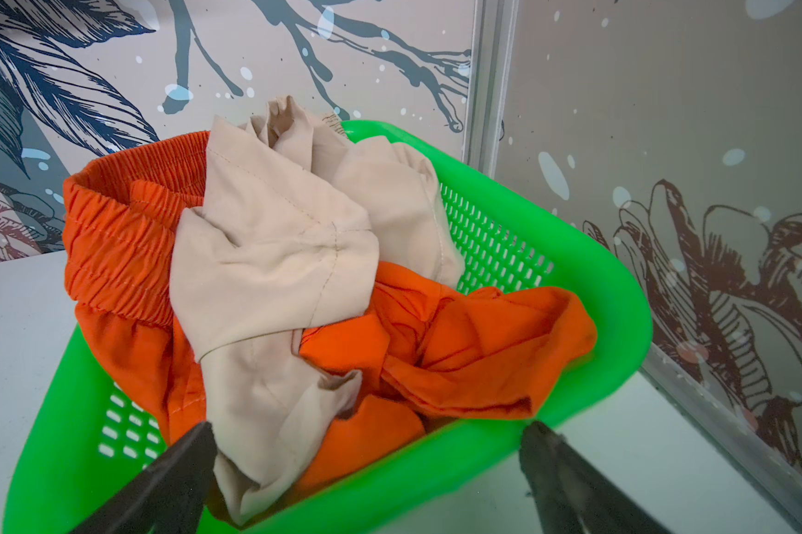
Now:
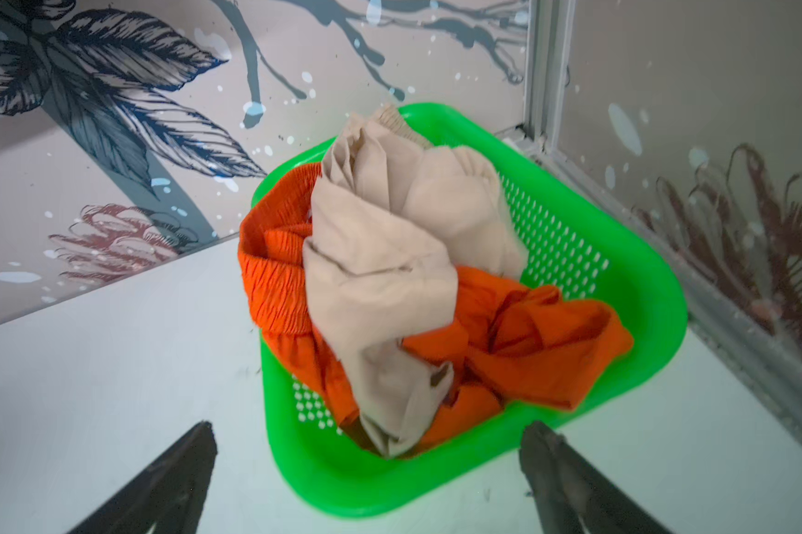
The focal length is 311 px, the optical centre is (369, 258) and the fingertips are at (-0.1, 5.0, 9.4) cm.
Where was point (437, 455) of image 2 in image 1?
[318, 504]
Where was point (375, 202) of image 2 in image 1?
[288, 157]
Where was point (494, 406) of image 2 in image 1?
[416, 430]
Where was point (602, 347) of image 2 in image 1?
[563, 335]
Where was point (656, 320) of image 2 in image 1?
[616, 319]
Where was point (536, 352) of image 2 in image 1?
[475, 362]
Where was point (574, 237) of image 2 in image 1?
[515, 241]
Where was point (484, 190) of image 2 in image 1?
[421, 185]
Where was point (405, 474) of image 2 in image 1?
out of view
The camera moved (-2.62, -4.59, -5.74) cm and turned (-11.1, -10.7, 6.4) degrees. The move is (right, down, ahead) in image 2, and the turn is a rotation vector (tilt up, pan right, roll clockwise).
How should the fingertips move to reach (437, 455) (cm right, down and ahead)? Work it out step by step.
Match in image 1: (318, 504)
Lens distortion: small
Without the rotation = (318, 504) rotated by (11.1, 10.7, -6.4) degrees = (400, 418)
Disparity in x = 400 - 437 = -37 px
Pixels from centre = 400 - 369 = 31 px
Depth = (focal length * move right - pixels from centre * move ahead) / disparity = (311 * (-2.62) - 31 * (-5.74)) / (-37) = (-814.82 - (-177.94)) / (-37) = -636.88 / (-37) = 17.2 cm
Right of the camera: about 3.8 cm
Down from the camera: about 10.2 cm
From the fingertips = (right, down, depth) - fingertips = (3.8, 10.2, 17.2) - (-0.1, 5.0, 9.4) = (3.9, 5.2, 7.8) cm
Would the fingertips close on that exact spot? no
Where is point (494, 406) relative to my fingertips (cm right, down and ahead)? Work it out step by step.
Match in image 1: (416, 430)
Lens distortion: small
Without the rotation = (416, 430) rotated by (11.1, 10.7, -6.4) degrees = (487, 355)
Disparity in y = 355 - 406 = -51 px
Pixels from centre = 355 - 258 = 97 px
Depth = (focal length * move down - pixels from centre * move ahead) / disparity = (311 * (-4.59) - 97 * (-5.74)) / (-51) = (-1427.49 - (-556.78)) / (-51) = -870.71 / (-51) = 17.1 cm
Right of the camera: about 6.9 cm
Down from the camera: about 7.6 cm
From the fingertips = (right, down, depth) - fingertips = (6.9, 7.6, 17.1) - (-0.1, 5.0, 9.4) = (7.0, 2.6, 7.7) cm
Would the fingertips close on that exact spot? no
